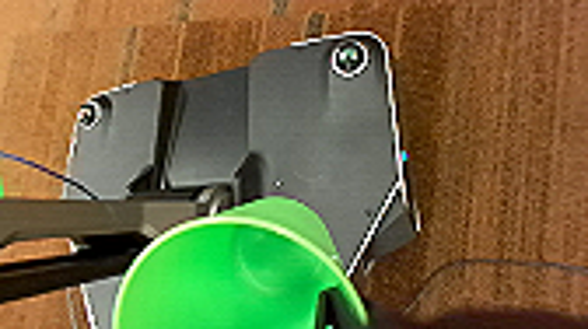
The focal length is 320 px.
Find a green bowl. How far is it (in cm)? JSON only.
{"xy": [232, 271], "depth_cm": 18.1}
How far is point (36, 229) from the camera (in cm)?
26.5
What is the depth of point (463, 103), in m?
0.665
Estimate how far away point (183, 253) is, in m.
0.152
